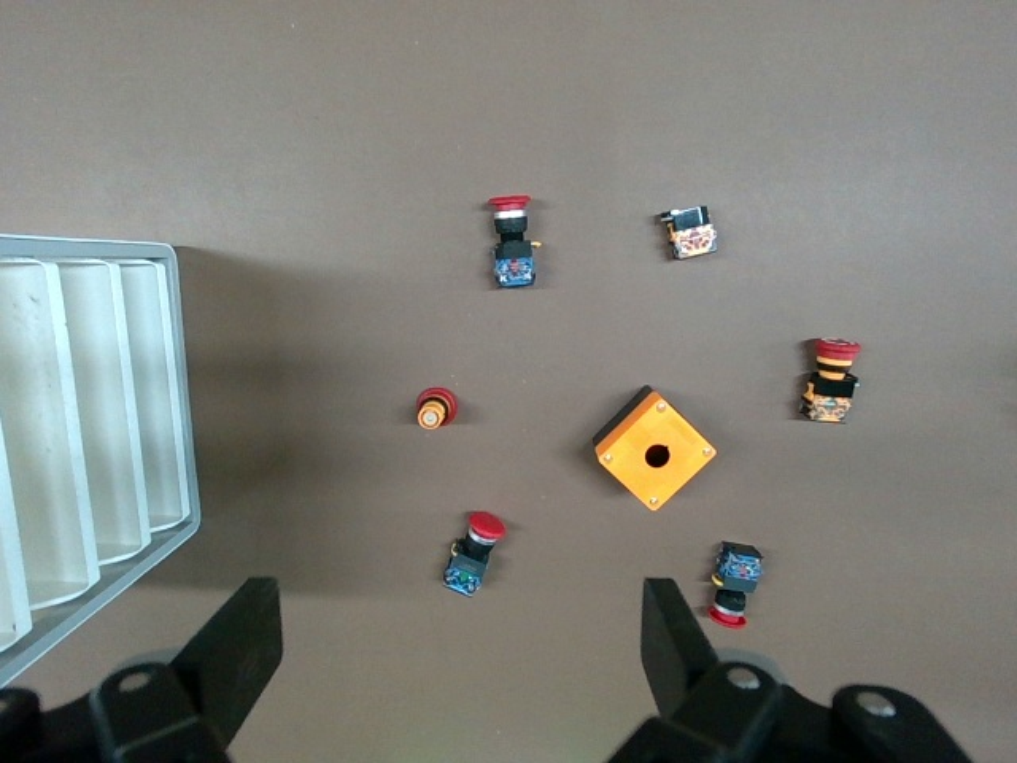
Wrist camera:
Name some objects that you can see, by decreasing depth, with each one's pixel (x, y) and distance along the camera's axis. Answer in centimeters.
- toy figure: [466, 569], 60.0 cm
- toy figure: [738, 573], 59.4 cm
- toy figure: [828, 393], 55.8 cm
- toy figure: [514, 263], 53.8 cm
- yellow block with hole: [647, 445], 53.4 cm
- toy figure: [692, 234], 53.0 cm
- white divided tray: [99, 480], 50.5 cm

